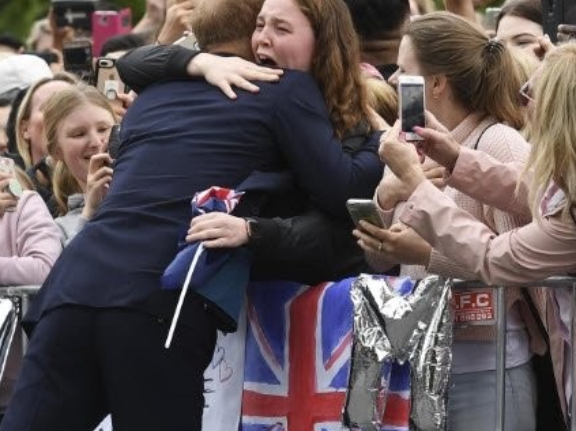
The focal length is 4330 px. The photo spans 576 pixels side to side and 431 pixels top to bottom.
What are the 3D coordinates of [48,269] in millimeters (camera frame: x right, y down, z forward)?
(-908, 206, 16421)

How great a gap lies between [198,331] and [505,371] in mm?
1154

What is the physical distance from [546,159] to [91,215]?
2.54 meters

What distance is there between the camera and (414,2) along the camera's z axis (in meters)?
21.3

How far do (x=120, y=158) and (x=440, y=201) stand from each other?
115 cm

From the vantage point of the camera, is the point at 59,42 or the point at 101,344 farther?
the point at 59,42

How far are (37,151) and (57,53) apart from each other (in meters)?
5.01

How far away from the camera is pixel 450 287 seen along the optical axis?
14322mm

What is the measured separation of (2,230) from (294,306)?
228 centimetres

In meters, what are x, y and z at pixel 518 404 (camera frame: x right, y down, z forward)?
(0.77, 0.63, 14.53)

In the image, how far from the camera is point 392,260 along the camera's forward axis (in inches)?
569

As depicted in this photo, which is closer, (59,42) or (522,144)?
(522,144)

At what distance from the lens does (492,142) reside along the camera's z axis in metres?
14.9

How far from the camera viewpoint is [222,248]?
45.7ft

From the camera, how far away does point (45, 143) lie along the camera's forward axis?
18.1 meters

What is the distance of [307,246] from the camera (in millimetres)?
14399

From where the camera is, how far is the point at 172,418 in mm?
13923

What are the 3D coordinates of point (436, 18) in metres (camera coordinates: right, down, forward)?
(0.52, -0.69, 15.16)

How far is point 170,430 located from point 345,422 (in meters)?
0.72

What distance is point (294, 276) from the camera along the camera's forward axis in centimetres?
1478
